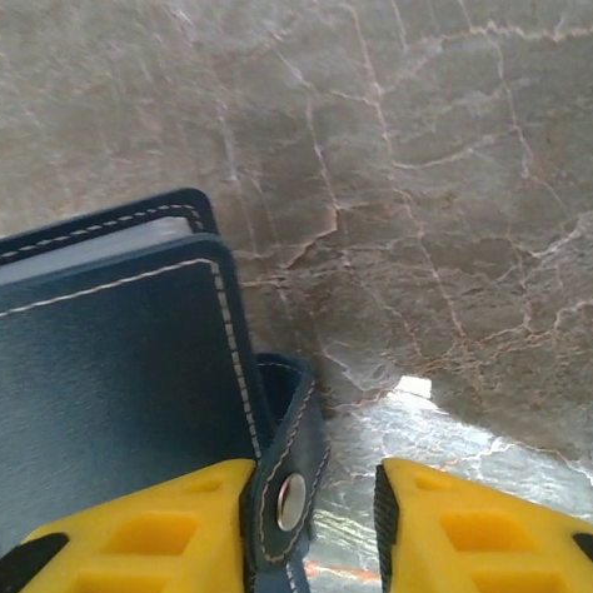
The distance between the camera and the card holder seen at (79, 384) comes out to 8.0 cm.
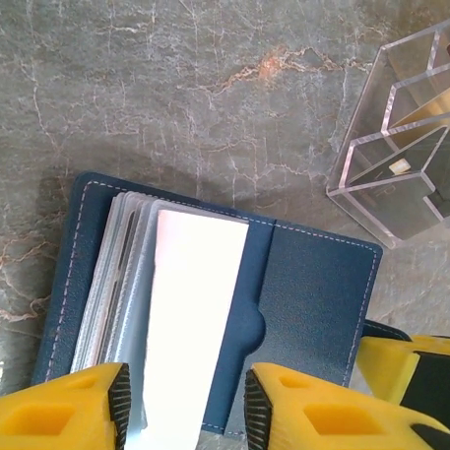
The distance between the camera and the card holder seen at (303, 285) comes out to 17.9 cm.
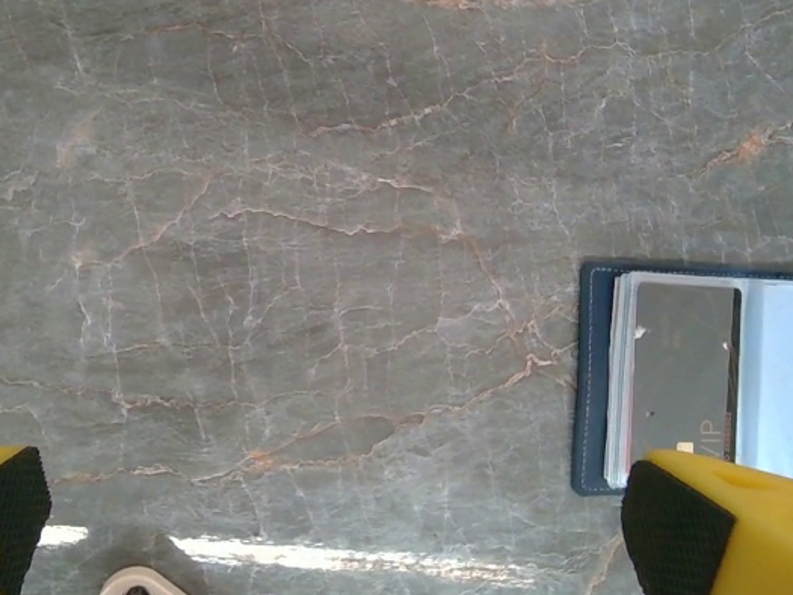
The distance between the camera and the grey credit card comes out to 26.2 cm.
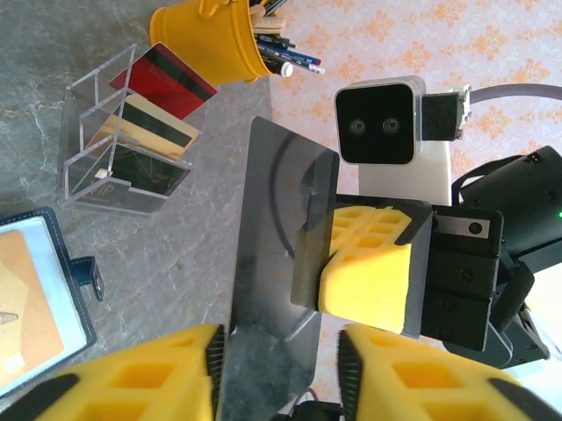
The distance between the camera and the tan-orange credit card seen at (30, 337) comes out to 21.0 cm.
